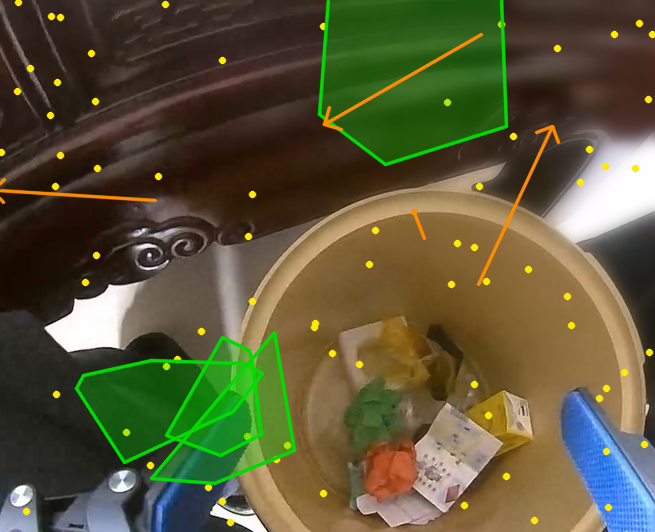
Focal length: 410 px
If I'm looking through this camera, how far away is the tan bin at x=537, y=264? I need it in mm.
296 mm

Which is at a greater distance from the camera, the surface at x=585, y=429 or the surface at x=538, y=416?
The surface at x=538, y=416

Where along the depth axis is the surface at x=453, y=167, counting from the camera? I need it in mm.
298 mm

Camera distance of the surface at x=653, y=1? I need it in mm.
205 mm

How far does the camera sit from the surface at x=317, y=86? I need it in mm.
206 mm

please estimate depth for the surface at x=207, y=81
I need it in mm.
183 mm

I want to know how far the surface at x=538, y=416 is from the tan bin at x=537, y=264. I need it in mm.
163 mm

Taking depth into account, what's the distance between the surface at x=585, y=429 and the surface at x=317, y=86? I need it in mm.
197 mm

